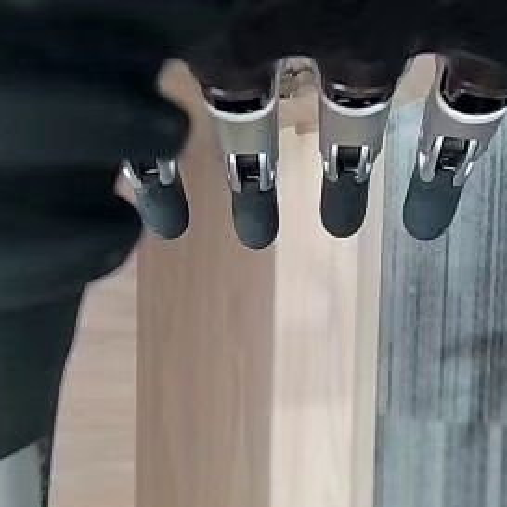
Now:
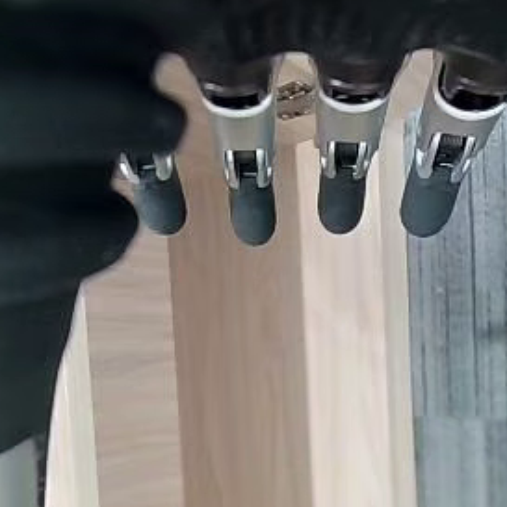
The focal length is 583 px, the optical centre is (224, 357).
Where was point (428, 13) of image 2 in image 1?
on the gripper
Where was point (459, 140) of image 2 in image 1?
on the gripper
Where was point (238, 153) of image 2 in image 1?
on the gripper
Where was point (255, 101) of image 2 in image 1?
on the gripper
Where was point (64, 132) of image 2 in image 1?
on the gripper
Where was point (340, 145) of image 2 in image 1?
on the gripper
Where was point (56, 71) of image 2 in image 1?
on the gripper
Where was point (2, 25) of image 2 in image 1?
on the gripper
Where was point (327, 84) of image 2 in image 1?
on the gripper
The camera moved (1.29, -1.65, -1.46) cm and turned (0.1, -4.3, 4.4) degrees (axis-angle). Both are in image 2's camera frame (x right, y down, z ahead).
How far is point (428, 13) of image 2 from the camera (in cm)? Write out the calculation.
Match in image 1: it moves with the camera, so can't triangulate
Estimated depth ~ 7.4 cm
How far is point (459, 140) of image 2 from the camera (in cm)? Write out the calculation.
Match in image 1: it moves with the camera, so can't triangulate
Estimated depth ~ 13.9 cm
